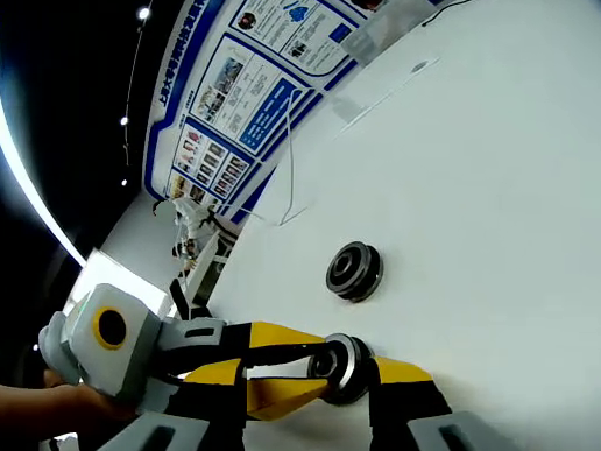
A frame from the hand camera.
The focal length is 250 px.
From the look of it, pixel (380, 385) is 7 cm from the camera.
Pixel (450, 359) and pixel (479, 129) are 17 cm apart.
Measured from the camera, pixel (306, 344) is 13 cm away.
The vector from pixel (380, 385) to pixel (474, 339) has a length of 5 cm.
The distance from the camera to pixel (299, 90) exceeds that to pixel (479, 129) by 195 cm.
The depth of pixel (450, 359) is 9 cm.
In the real scene, pixel (299, 90) and pixel (432, 187) are separated by 231 cm, point to point.
From where the picture was taken, pixel (432, 187) is about 17 cm away.
